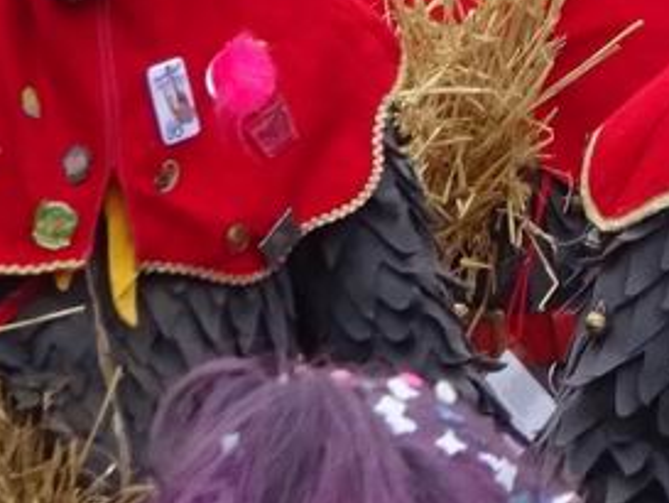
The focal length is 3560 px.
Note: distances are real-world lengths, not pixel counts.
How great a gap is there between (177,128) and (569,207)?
49.4 inches

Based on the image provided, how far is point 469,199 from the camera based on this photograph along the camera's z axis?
5.42m

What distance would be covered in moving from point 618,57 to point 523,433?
1.41m

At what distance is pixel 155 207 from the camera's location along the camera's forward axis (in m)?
4.36

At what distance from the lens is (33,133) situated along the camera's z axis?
437 centimetres

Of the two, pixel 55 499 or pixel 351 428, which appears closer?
pixel 351 428

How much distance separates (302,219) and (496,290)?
3.59ft

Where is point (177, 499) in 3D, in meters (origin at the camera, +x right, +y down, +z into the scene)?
(-0.11, 0.17, 2.44)

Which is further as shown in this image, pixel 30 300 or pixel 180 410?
pixel 30 300

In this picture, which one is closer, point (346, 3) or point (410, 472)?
point (410, 472)

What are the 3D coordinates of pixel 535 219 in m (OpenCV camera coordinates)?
(0.31, -0.05, 5.49)

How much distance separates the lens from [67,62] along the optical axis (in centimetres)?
439

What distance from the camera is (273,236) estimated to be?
14.3 feet

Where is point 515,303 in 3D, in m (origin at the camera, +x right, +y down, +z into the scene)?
(0.28, 0.08, 5.45)

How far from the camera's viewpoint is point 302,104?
4.46 meters

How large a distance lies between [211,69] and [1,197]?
12.8 inches

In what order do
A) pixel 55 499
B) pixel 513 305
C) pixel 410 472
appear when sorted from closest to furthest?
pixel 410 472
pixel 55 499
pixel 513 305

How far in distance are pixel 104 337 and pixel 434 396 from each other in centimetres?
172

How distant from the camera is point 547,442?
4069 mm

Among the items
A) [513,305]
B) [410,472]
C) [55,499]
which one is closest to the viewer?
[410,472]

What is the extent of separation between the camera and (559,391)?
4160 mm

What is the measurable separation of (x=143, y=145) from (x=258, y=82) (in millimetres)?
165

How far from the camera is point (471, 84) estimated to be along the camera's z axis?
5.53 metres
